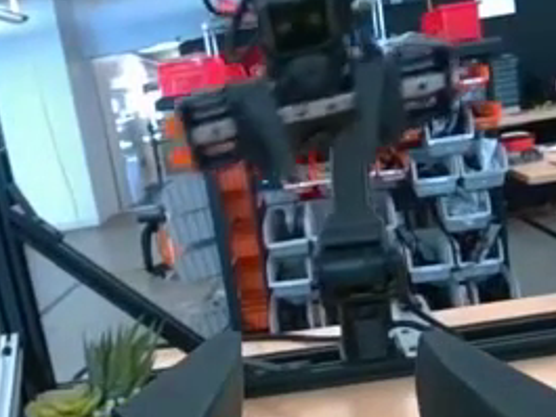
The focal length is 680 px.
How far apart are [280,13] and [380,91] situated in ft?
0.266

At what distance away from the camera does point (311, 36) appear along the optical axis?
0.450 m

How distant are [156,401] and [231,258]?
2499 millimetres

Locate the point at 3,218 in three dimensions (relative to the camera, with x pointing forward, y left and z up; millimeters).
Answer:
(661, 271, -11)

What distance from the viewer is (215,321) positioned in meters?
2.753

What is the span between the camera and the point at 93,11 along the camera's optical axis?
498.5 cm

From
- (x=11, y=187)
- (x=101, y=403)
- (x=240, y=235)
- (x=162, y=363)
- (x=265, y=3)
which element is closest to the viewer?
(x=265, y=3)

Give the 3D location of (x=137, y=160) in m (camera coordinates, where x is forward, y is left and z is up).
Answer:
(5.098, 1.058, 0.357)

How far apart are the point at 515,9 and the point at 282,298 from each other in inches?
94.50

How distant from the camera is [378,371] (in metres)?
0.685

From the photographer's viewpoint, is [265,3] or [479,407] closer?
[479,407]

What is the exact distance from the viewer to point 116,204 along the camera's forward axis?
512.7 centimetres

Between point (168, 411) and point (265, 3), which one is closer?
point (168, 411)

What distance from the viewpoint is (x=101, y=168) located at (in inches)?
200.38

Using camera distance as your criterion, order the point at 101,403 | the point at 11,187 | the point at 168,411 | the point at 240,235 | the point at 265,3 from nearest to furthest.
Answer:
the point at 168,411 → the point at 265,3 → the point at 101,403 → the point at 11,187 → the point at 240,235

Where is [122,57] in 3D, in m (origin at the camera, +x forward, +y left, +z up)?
(5.052, 1.152, 1.111)

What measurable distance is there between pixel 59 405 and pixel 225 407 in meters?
0.528

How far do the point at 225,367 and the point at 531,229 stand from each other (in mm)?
3972

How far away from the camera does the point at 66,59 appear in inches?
194.50

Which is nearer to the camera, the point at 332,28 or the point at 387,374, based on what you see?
the point at 332,28

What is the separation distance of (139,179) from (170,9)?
4.154 feet

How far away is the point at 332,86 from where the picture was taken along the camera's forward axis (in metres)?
0.454

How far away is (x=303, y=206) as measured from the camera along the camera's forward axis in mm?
2224
